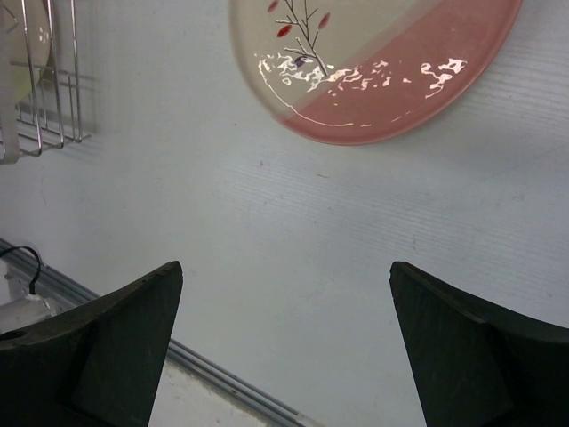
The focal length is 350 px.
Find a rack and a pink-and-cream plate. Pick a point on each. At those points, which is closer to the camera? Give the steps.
Rack: at (44, 122), depth ≈ 47.6 cm
Pink-and-cream plate: at (348, 71), depth ≈ 26.0 cm
Compare the depths: 26.0 < 47.6
Closer to the camera: pink-and-cream plate
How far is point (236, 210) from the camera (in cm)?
36.3
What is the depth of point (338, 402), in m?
0.364
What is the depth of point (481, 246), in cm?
26.3
